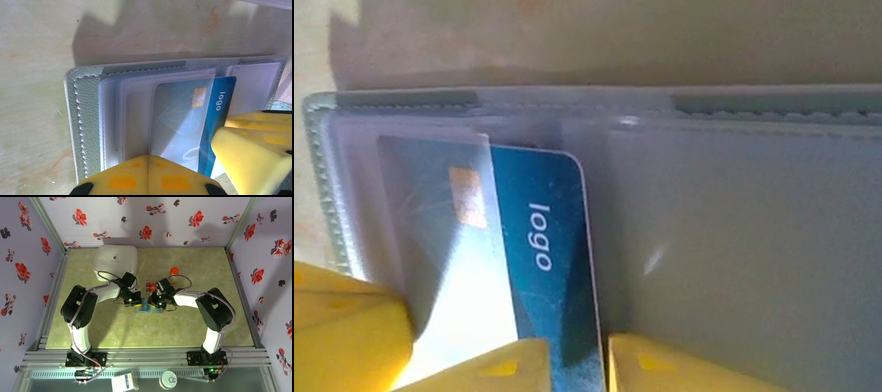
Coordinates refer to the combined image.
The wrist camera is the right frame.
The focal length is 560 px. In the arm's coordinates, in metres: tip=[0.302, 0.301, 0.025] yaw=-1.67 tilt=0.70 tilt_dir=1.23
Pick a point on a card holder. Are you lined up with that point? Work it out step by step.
Card holder: at (794, 232)
Spot straight below the gripper: (595, 349)
Offset right in the picture ≈ 0.028 m
Offset up in the picture ≈ 0.028 m
Picture right, in the arm's axes = (cos(yaw), sin(yaw)) = (cos(-1.67), sin(-1.67)) = (-0.099, -0.995)
Picture up, in the arm's axes = (-sin(yaw), cos(yaw)) = (0.995, -0.099)
Move = offset right × picture right + offset up × picture up = 0.028 × (-0.099, -0.995) + 0.028 × (0.995, -0.099) = (0.025, -0.031) m
New position = tip + move = (0.302, 0.301) + (0.025, -0.031) = (0.327, 0.270) m
Distance to move = √(0.025² + (-0.031)²) = 0.040 m
Lined up (within 0.02 m)? 0.040 ≥ 0.02, so no
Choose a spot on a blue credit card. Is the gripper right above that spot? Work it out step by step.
Blue credit card: at (542, 246)
Spot straight below the gripper: (595, 349)
Offset right in the picture ≈ -0.012 m
Offset up in the picture ≈ 0.016 m
Picture right, in the arm's axes = (cos(yaw), sin(yaw)) = (cos(-1.67), sin(-1.67)) = (-0.099, -0.995)
Picture up, in the arm's axes = (-sin(yaw), cos(yaw)) = (0.995, -0.099)
Move = offset right × picture right + offset up × picture up = -0.012 × (-0.099, -0.995) + 0.016 × (0.995, -0.099) = (0.017, 0.010) m
New position = tip + move = (0.302, 0.301) + (0.017, 0.010) = (0.319, 0.311) m
Distance to move = √(0.017² + 0.010²) = 0.01972 m
Lined up (within 0.02 m)? 0.01972 < 0.02, so yes
